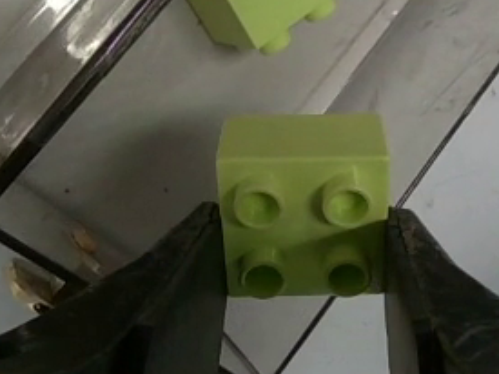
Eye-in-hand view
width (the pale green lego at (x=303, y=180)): 31mm
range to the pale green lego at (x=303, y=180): 129mm
